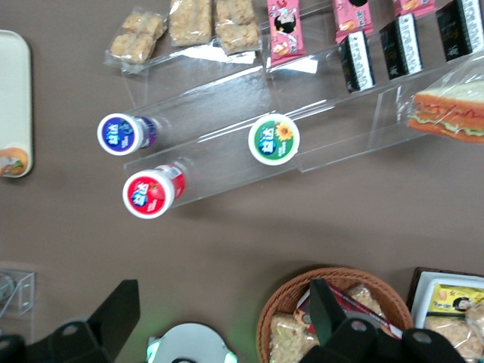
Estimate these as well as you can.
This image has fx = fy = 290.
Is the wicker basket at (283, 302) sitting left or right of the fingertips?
It's right for the wicker basket at (283, 302).
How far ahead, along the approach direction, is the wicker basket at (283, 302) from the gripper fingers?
37.6 cm more.
